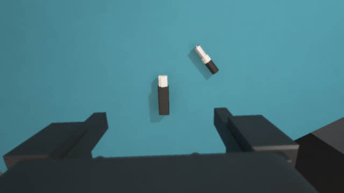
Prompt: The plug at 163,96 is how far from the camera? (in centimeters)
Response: 24.1

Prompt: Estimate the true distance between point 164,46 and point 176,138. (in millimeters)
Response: 143

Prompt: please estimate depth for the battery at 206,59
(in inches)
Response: 9.1

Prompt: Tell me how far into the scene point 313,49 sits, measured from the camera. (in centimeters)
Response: 23.7

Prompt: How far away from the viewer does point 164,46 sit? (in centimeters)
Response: 23.5

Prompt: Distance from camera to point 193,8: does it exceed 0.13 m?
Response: yes

